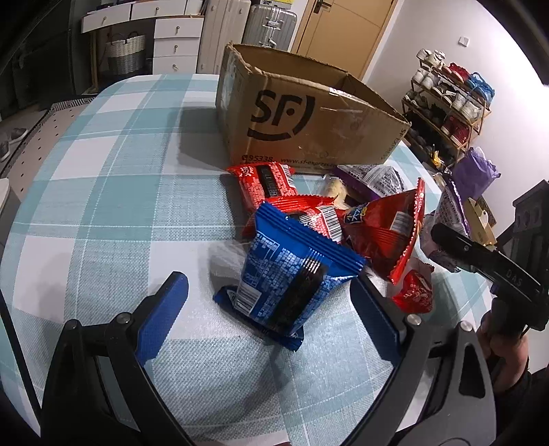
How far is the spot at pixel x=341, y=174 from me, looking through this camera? Roughly 228mm from the viewpoint.
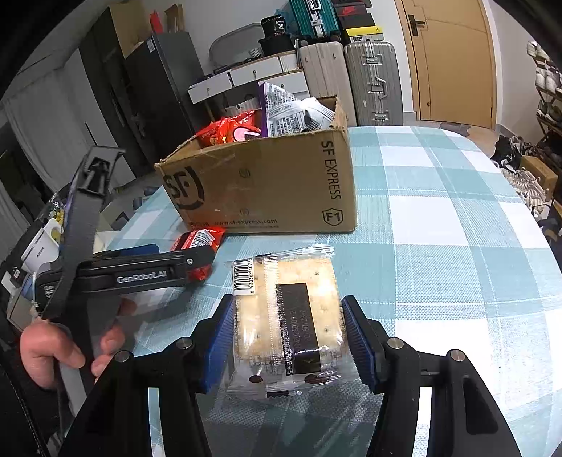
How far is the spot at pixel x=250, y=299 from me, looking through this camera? Roughly 111mm from the viewpoint.
